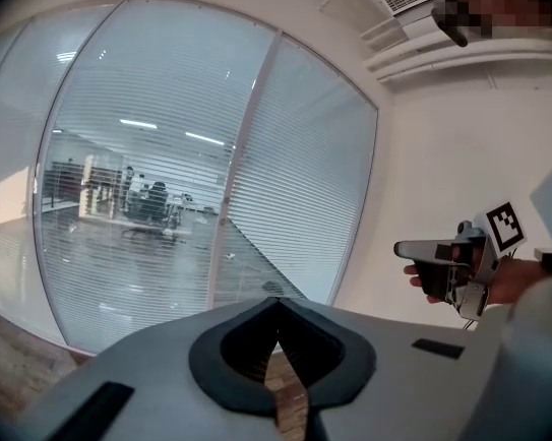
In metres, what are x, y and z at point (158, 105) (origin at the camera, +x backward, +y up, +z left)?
(-0.498, 0.525, 0.533)

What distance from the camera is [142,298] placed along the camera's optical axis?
603 mm

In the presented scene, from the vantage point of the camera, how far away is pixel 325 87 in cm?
85.9

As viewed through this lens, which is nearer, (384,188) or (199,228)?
(199,228)

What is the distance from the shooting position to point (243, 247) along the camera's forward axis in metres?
0.82

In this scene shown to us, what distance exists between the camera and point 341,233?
3.839 feet

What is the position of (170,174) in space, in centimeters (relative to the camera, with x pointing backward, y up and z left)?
(-59.7, 20.9, 47.3)

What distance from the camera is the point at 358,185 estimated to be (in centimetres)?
116.0

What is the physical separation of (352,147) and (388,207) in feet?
2.20

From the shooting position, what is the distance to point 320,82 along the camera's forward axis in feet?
2.74

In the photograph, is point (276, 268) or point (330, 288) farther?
point (330, 288)

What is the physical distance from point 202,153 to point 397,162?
1.65 metres

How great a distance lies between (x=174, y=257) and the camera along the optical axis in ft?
2.17

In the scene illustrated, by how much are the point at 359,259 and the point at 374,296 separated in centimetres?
37.3

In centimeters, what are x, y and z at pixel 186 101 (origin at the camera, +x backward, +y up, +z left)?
(-55.2, 55.8, 41.6)

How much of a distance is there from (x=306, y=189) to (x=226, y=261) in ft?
2.09

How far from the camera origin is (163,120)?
1.733ft

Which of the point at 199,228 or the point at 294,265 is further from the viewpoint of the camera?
the point at 294,265

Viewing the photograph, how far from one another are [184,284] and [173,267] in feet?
0.36

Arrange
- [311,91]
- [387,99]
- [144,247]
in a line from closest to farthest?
[144,247]
[311,91]
[387,99]

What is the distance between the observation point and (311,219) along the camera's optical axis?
3.298 feet

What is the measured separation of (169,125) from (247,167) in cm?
42.4

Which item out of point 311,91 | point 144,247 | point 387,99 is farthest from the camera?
point 387,99
